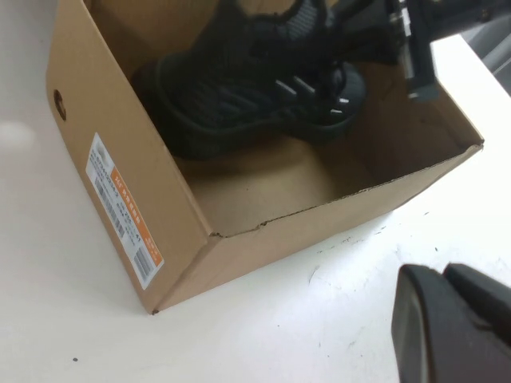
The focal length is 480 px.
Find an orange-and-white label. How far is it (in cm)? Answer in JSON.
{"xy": [117, 201], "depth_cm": 34.8}
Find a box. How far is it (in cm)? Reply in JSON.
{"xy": [192, 227], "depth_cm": 27.3}
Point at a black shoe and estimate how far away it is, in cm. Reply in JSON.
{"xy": [252, 77], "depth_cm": 37.3}
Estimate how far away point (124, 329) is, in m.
0.351
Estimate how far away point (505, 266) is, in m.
0.578
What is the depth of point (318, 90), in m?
0.399
